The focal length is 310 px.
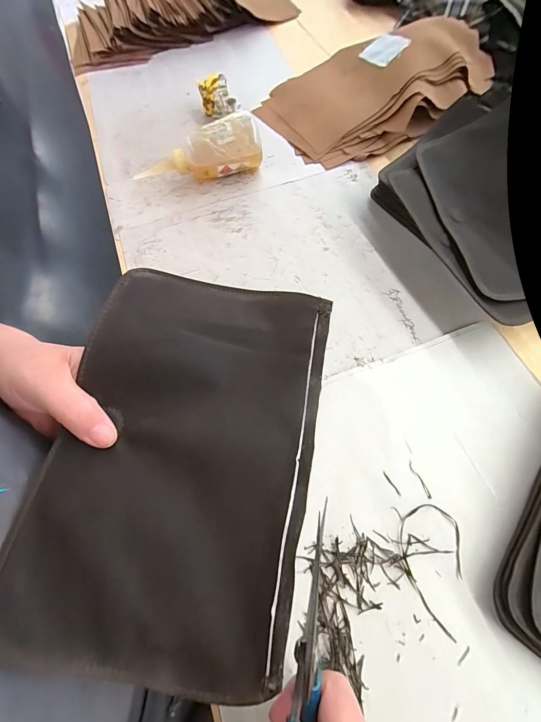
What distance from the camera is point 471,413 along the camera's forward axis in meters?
0.298

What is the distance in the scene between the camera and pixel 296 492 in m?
0.168

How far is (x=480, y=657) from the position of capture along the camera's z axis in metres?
0.224

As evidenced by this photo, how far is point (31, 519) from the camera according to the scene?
0.533ft

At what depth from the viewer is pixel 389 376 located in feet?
1.037

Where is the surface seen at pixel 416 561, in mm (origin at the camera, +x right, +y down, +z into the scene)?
(117, 160, 249)

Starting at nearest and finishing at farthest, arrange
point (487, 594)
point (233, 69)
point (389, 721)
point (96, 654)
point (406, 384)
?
1. point (96, 654)
2. point (389, 721)
3. point (487, 594)
4. point (406, 384)
5. point (233, 69)

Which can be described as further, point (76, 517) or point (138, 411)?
point (138, 411)

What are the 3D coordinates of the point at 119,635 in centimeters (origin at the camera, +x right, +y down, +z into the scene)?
(-7.3, 13.3, 15.1)

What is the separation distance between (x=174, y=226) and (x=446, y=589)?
476mm

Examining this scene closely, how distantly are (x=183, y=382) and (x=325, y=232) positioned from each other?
30.1 cm

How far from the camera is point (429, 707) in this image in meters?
0.215

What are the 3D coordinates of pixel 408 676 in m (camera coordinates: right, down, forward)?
(0.099, 0.224, 0.221)

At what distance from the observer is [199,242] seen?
40.4cm

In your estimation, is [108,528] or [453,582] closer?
[108,528]

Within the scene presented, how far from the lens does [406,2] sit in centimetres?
60.8

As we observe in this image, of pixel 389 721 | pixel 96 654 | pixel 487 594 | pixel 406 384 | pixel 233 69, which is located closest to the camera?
pixel 96 654

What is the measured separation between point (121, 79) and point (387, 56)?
0.481 metres

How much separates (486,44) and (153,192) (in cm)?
57.9

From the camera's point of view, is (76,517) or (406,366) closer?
(76,517)

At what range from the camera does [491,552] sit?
24.8cm

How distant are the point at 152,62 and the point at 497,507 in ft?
2.965

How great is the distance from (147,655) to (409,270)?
0.418 meters
